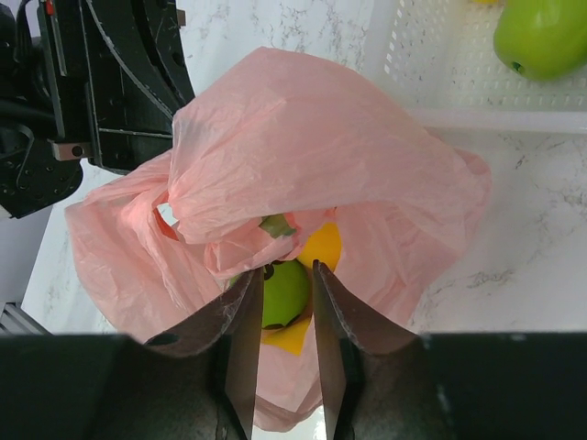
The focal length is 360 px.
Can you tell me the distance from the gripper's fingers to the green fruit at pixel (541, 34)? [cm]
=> 26.9 centimeters
